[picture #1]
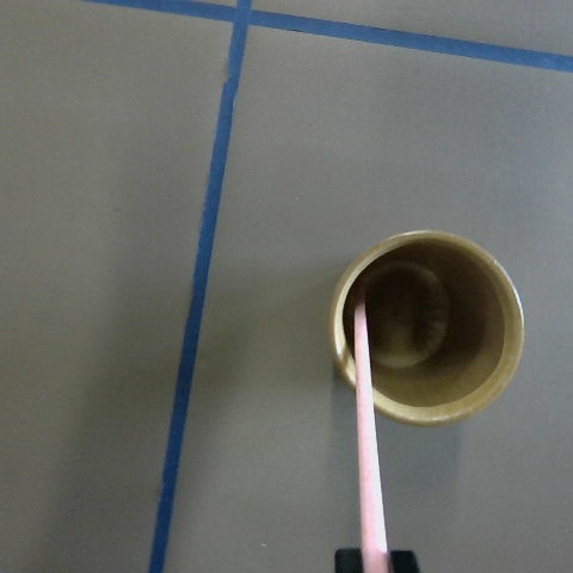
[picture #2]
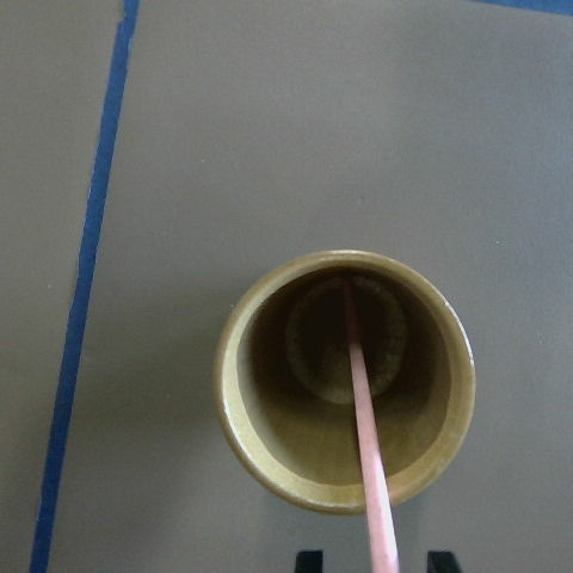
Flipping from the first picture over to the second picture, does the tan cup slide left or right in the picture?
left
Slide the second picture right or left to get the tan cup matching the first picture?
right
